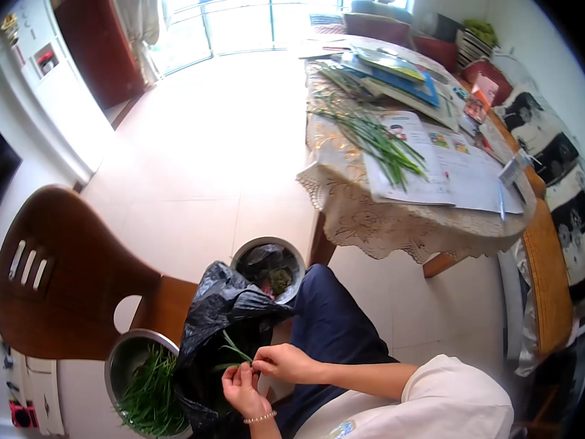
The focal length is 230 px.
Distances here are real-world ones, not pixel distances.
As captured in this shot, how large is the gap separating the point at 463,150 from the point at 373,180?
327mm

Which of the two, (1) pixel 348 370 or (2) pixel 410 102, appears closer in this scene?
(1) pixel 348 370

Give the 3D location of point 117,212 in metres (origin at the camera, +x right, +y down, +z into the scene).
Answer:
(-1.350, -0.081, 1.359)

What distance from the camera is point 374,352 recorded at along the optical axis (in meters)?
0.45

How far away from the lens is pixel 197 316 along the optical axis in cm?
41.7

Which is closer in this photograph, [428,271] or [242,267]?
[242,267]

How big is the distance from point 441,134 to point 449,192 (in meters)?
0.21

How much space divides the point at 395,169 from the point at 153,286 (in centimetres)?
73.1

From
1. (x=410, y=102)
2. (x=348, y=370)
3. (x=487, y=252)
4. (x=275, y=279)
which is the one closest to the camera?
(x=348, y=370)

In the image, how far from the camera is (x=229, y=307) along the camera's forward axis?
1.349ft

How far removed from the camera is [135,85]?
73.31 inches

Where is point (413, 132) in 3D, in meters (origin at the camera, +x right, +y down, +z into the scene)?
(0.276, -0.200, 0.432)

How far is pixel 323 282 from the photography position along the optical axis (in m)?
0.56

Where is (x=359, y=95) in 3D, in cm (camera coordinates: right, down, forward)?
(17.2, -31.1, 48.8)

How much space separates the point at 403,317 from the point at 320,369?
0.82 metres

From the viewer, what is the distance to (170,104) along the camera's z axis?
182.5 centimetres

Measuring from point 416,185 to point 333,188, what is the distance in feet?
0.53

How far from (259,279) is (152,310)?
51.5cm

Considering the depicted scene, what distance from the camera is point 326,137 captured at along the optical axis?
43.2cm

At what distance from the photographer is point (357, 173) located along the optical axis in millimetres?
390

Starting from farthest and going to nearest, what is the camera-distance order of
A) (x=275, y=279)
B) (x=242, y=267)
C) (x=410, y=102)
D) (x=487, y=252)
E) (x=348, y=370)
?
(x=275, y=279) → (x=242, y=267) → (x=410, y=102) → (x=487, y=252) → (x=348, y=370)

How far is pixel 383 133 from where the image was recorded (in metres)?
0.43
